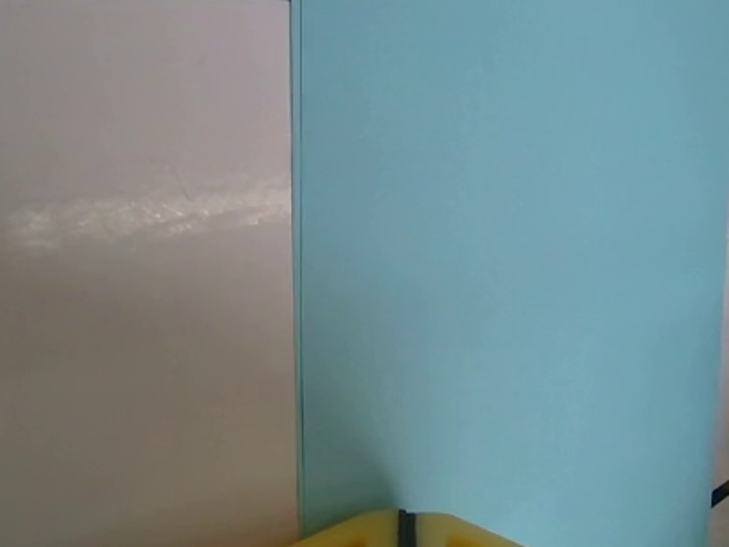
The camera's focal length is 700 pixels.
1. is point (189, 226) closer than 10 cm to the camera
Options: No | Yes
Yes
2. Compared with point (555, 408), is point (71, 240) closer to the camera?
Options: Yes | No
Yes
3. Point (182, 472) is how far from the camera?
Options: 7.6 cm | 12.8 cm
7.6 cm
4. In this picture, how far from the camera is point (286, 85)?
Options: 2.2 cm | 4.2 cm | 8.0 cm | 1.2 cm
8.0 cm
5. Where along the depth axis is point (269, 217), counting from the camera?
Options: 12.4 cm | 8.0 cm
8.0 cm
6. What is the distance between the camera and point (159, 373)?
Options: 4.6 cm | 2.8 cm | 7.4 cm
7.4 cm
7. Kindly provide the distance between point (189, 226) and point (269, 217).
0.9 cm
8. how far between point (71, 240) and point (286, 85)
Options: 4.9 cm | 2.9 cm
2.9 cm
